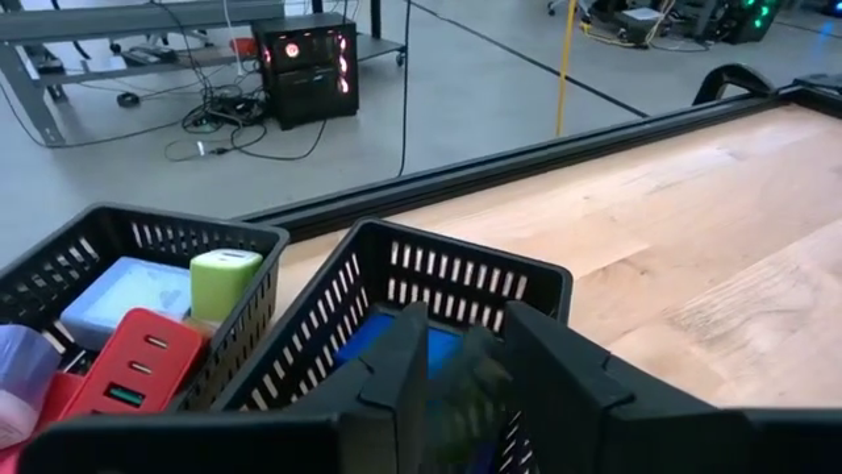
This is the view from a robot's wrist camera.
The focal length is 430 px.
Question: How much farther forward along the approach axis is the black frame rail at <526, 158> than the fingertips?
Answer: Roughly 27 centimeters.

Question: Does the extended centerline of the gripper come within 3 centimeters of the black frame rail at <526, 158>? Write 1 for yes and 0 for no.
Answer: 0

